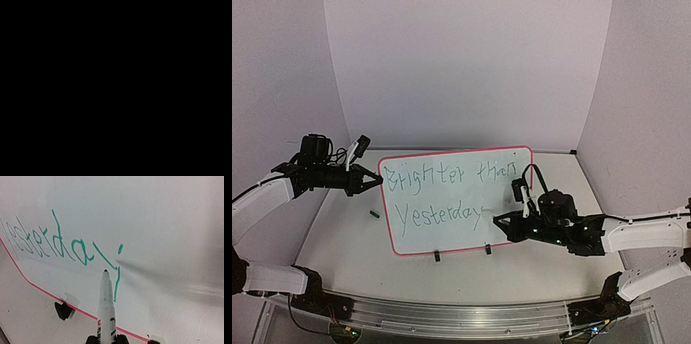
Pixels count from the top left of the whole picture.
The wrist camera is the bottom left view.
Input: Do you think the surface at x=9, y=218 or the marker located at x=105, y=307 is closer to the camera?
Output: marker located at x=105, y=307
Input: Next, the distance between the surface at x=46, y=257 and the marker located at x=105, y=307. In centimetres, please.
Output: 13.6
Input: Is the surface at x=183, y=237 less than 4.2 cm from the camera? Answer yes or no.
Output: No.
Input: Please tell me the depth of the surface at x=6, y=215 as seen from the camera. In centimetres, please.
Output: 21.5
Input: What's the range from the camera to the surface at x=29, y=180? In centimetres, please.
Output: 13.9
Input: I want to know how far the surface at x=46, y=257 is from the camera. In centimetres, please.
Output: 21.5
